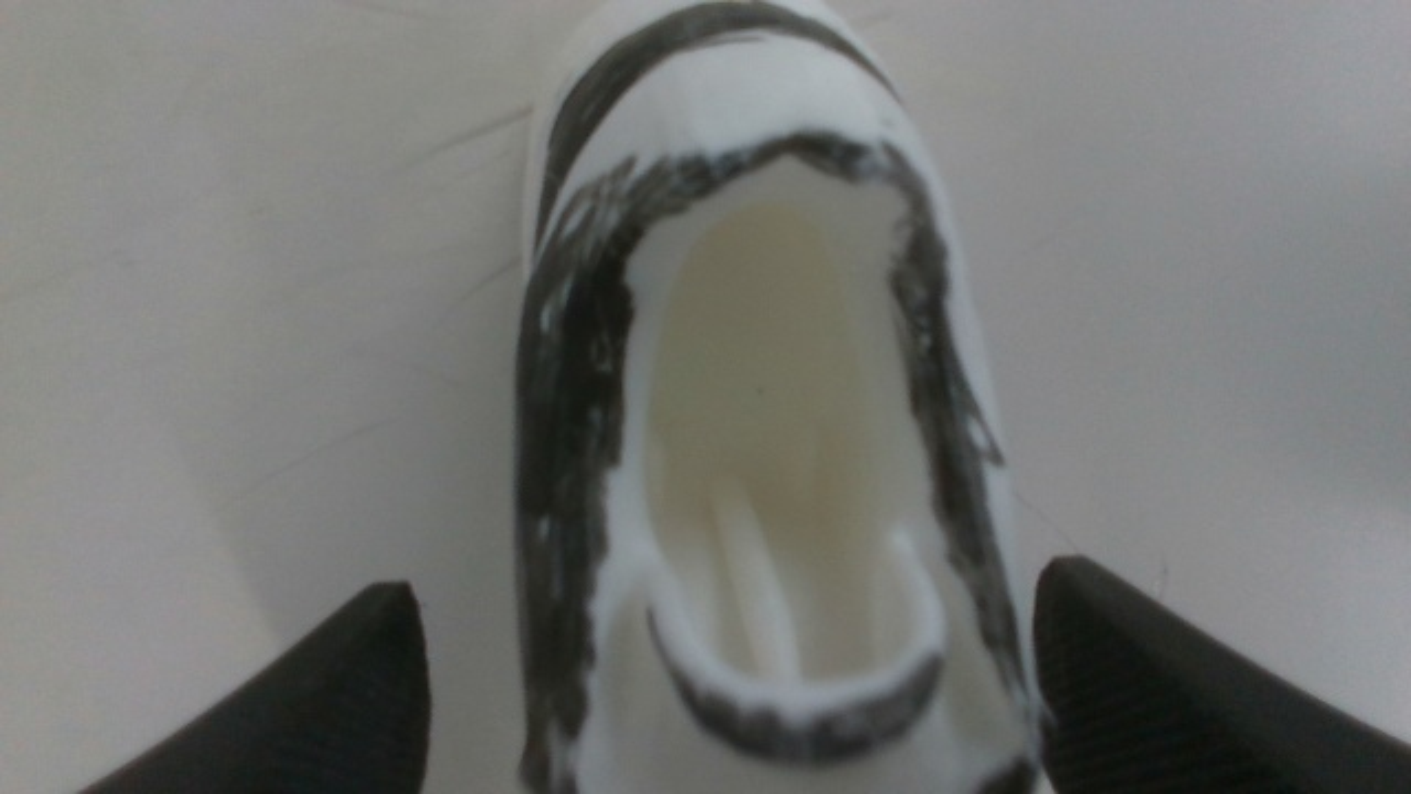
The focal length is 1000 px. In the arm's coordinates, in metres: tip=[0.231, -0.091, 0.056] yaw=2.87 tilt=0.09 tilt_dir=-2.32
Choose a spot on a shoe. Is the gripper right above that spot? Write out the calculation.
Shoe: pixel (761, 420)
Where the gripper would land: (738, 657)
Gap right in the picture ≈ 0.005 m
Gap up in the picture ≈ 0.024 m
Picture right, in the arm's axes = (cos(yaw), sin(yaw)) = (cos(2.87), sin(2.87)) = (-0.963, 0.268)
Picture up, in the arm's axes = (-sin(yaw), cos(yaw)) = (-0.268, -0.963)
Move = gap right × picture right + gap up × picture up = 0.005 × (-0.963, 0.268) + 0.024 × (-0.268, -0.963) = (-0.011, -0.022) m
New position = tip + move = (0.231, -0.091) + (-0.011, -0.022) = (0.220, -0.113) m
Distance to move = √((-0.011)² + (-0.022)²) = 0.025 m
Lined up (within 0.02 m)? 0.025 ≥ 0.02, so no
